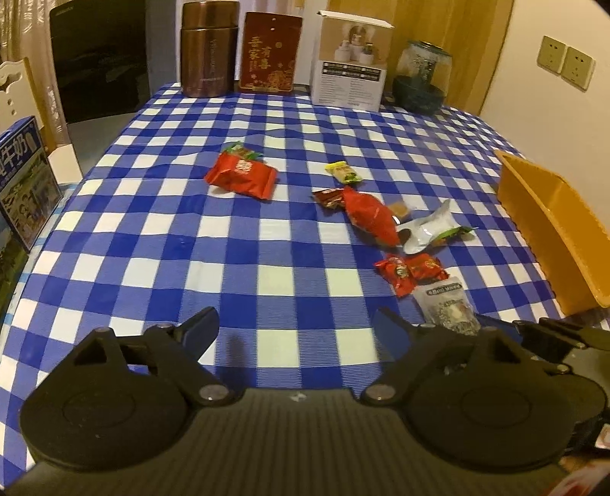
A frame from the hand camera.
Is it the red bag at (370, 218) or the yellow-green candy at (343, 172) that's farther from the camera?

yellow-green candy

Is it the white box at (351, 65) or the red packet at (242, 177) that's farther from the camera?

white box

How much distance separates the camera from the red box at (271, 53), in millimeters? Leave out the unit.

446

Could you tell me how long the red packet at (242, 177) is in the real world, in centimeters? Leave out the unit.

6.5

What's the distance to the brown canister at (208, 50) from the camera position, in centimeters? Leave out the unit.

41.1

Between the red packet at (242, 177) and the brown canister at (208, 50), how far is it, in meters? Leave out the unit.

0.332

